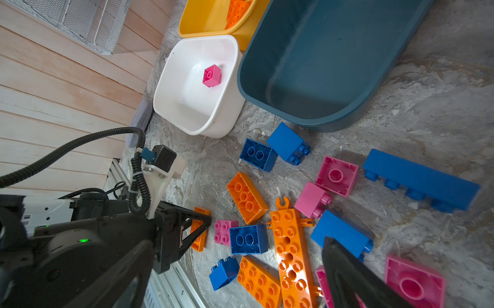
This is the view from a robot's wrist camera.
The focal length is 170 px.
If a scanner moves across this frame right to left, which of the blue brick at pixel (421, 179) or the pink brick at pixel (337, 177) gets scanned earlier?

the blue brick

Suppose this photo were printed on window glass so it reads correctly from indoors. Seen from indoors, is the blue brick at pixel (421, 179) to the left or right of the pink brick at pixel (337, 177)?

right

